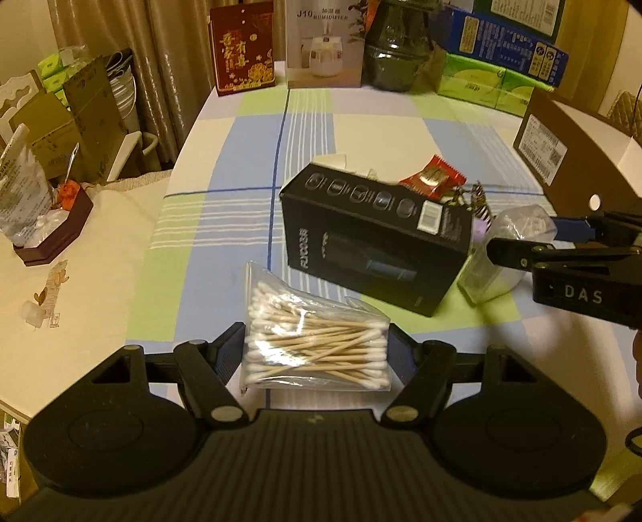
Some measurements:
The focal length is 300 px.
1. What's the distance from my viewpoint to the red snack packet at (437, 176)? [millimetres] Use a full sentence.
The camera sees the red snack packet at (437, 176) at a depth of 294 mm.
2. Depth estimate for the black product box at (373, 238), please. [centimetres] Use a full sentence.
The black product box at (373, 238) has a depth from the camera of 18.3 cm.
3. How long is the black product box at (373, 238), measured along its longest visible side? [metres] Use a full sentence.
Based on the photo, the length of the black product box at (373, 238) is estimated at 0.123 m.
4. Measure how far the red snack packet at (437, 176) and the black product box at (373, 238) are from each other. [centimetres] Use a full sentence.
distance from the red snack packet at (437, 176) to the black product box at (373, 238) is roughly 16.4 cm
